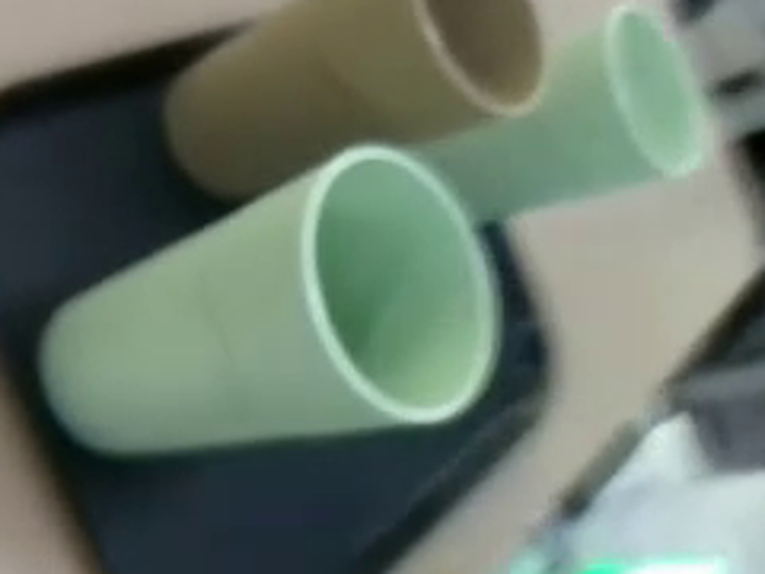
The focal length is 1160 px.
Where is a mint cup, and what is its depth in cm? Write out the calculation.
Pixel: (262, 317)
Endpoints: (212, 223), (326, 436)
Apparent size = √((326 − 212)² + (436 − 223)²) = 242 px
True size ≈ 7.8 cm
Depth = focal length × true size ÷ apparent size = 1160 × 7.8 ÷ 242 = 37.4 cm
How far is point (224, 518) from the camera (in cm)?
48.4
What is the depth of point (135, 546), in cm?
44.6
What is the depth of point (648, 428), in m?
1.018
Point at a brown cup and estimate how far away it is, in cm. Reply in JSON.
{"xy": [409, 46], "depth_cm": 41.5}
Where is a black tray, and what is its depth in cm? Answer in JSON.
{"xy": [234, 553], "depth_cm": 48.1}
